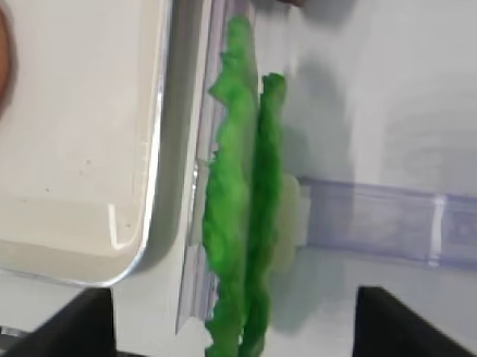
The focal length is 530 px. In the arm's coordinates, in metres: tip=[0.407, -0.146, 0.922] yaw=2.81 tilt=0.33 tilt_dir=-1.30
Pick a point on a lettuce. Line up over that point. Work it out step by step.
Lettuce: pixel (243, 202)
Where the gripper would land: (250, 293)
Offset right in the image ≈ -0.001 m
Offset up in the image ≈ 0.026 m
Image right, in the arm's axes = (cos(yaw), sin(yaw)) = (cos(2.81), sin(2.81)) = (-0.946, 0.326)
Image up, in the arm's axes = (-sin(yaw), cos(yaw)) = (-0.326, -0.946)
Move = offset right × image right + offset up × image up = -0.001 × (-0.946, 0.326) + 0.026 × (-0.326, -0.946) = (-0.008, -0.025) m
New position = tip + move = (0.407, -0.146) + (-0.008, -0.025) = (0.399, -0.171) m
Length of the move = √((-0.008)² + (-0.025)²) = 0.026 m
Lined up before the move (within 0.02 m)? 0.026 ≥ 0.02, so no
